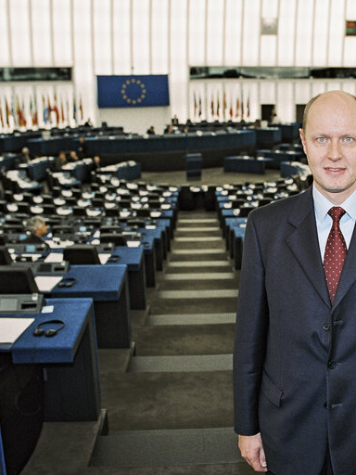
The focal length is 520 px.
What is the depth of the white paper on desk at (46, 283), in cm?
453.9
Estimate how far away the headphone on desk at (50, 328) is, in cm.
328.9
